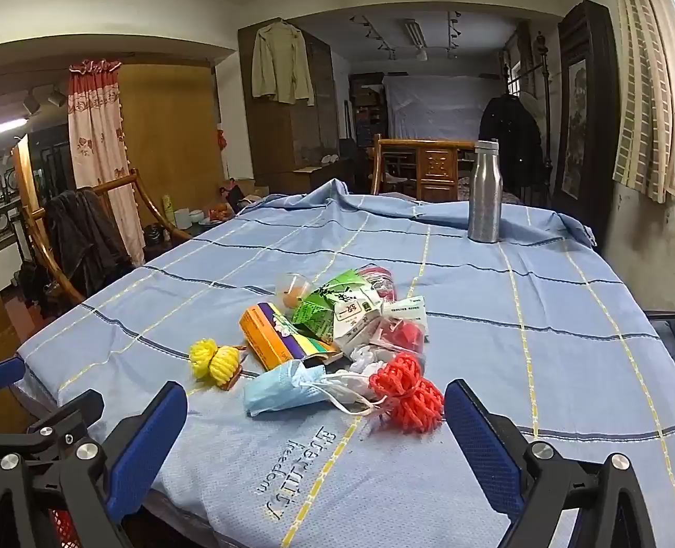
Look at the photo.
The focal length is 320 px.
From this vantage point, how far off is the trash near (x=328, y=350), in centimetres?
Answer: 30.2
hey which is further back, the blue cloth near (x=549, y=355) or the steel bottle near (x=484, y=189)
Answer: steel bottle
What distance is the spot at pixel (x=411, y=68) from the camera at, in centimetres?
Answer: 442.1
